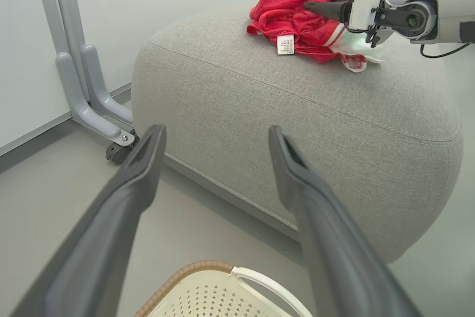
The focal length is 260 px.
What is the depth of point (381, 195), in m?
0.36
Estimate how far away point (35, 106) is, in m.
0.63
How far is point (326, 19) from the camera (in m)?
0.40
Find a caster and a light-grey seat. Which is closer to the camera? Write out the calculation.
Caster: pixel (117, 154), depth ≈ 68.6 cm
Light-grey seat: pixel (293, 111), depth ≈ 38.2 cm
Comparison: 38.2 < 68.6
Closer to the camera: light-grey seat
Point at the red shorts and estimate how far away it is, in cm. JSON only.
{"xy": [293, 1], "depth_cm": 41.2}
